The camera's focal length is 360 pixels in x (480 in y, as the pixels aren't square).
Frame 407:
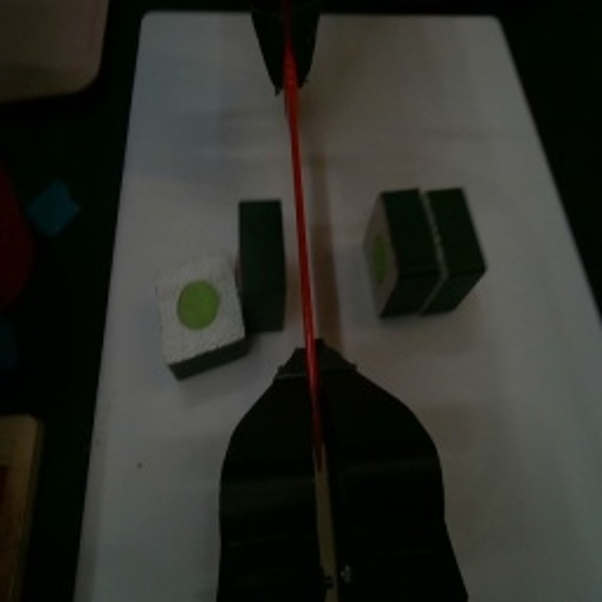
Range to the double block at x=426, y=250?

Roughly 0.161 meters.

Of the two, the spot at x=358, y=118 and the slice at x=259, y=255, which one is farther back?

The spot at x=358, y=118.

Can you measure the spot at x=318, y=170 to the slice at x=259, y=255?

Roughly 0.080 meters.

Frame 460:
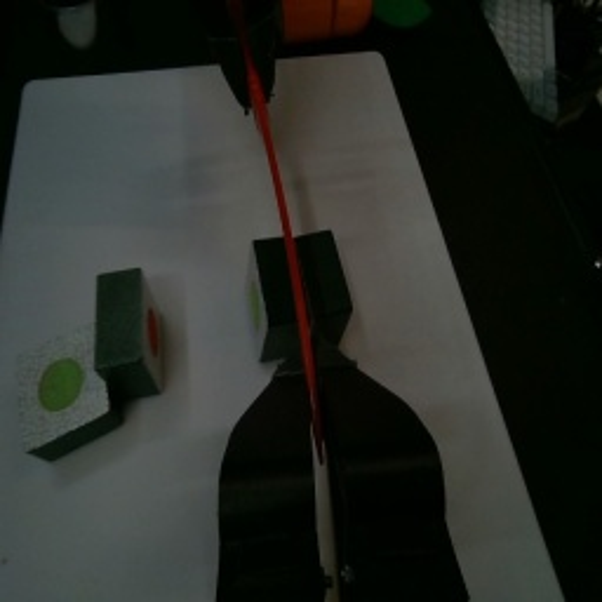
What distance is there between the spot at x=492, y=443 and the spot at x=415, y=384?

Roughly 0.042 meters.

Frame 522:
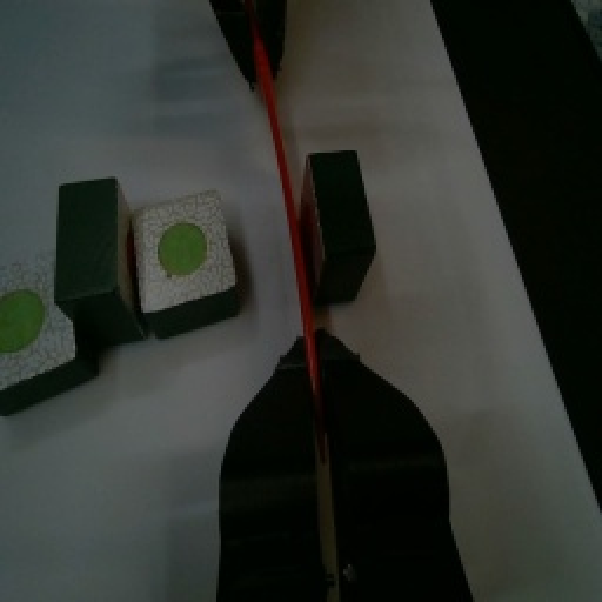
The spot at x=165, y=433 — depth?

Roughly 0.123 meters.

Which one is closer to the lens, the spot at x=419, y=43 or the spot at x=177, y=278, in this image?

The spot at x=177, y=278.

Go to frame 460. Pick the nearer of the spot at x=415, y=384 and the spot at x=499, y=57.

The spot at x=415, y=384.

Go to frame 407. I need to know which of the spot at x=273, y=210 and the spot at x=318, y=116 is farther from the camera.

The spot at x=318, y=116.

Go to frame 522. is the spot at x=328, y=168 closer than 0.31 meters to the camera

Yes.

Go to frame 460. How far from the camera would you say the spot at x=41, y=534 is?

Roughly 0.154 meters.

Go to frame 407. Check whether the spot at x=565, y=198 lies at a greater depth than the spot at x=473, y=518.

Yes.

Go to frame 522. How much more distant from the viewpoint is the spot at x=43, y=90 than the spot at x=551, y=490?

Roughly 0.028 meters.

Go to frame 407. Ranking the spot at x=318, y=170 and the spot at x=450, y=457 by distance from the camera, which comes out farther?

The spot at x=318, y=170.

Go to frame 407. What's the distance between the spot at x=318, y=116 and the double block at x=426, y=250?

Roughly 0.107 meters.

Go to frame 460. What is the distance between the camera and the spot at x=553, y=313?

Roughly 0.202 meters.

